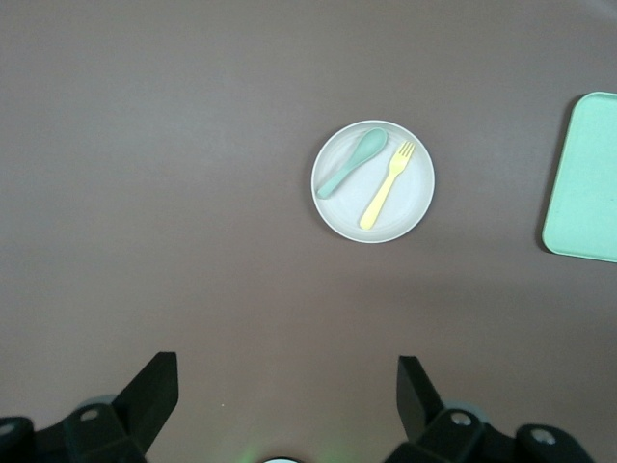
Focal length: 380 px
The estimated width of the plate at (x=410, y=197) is 20 centimetres.
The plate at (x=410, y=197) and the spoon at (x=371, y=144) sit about 11 centimetres from each other.
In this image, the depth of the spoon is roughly 61 centimetres.
